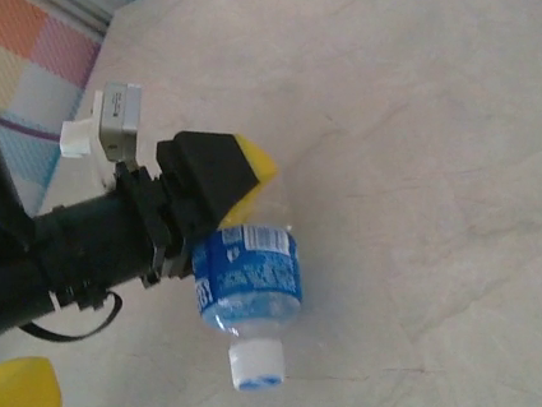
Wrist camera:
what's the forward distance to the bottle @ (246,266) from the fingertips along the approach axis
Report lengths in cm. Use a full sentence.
Depth-wise, along the approach, the bottle @ (246,266) lies in front of the fingers by 17.3 cm.
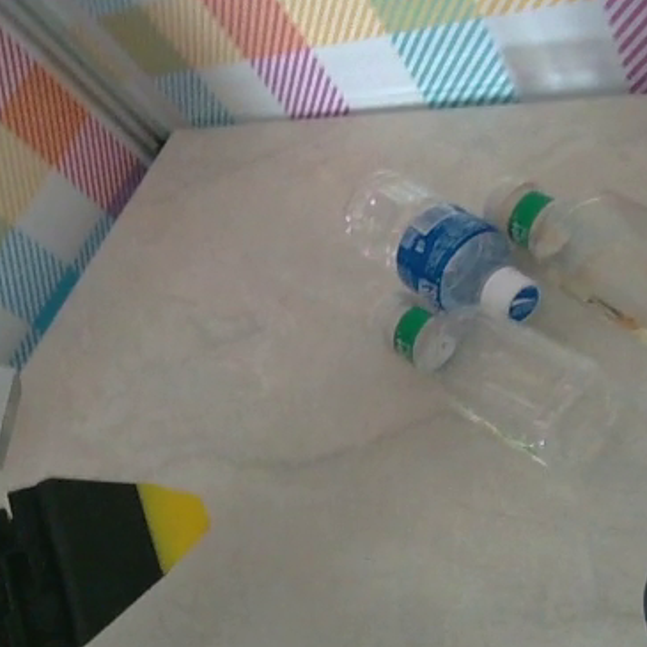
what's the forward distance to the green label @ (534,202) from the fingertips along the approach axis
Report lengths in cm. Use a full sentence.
Depth-wise, along the approach, the green label @ (534,202) lies in front of the fingers by 35.1 cm.
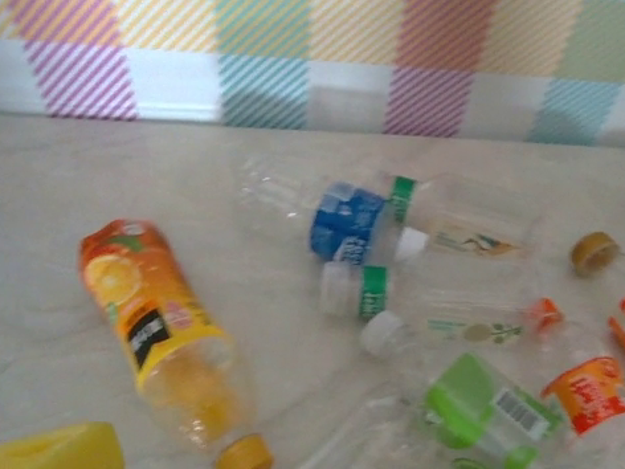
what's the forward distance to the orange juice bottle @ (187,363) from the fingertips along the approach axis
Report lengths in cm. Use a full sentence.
Depth-wise, along the approach, the orange juice bottle @ (187,363) lies in front of the fingers by 18.1 cm.
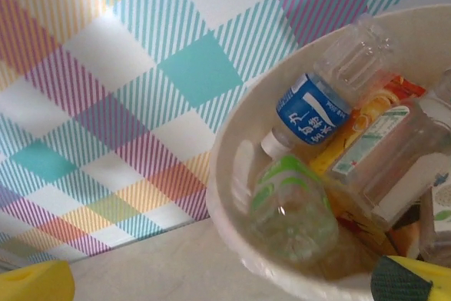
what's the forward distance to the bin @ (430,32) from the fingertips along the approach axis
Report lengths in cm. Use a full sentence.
Depth-wise, along the approach, the bin @ (430,32) lies in front of the fingers by 22.8 cm.
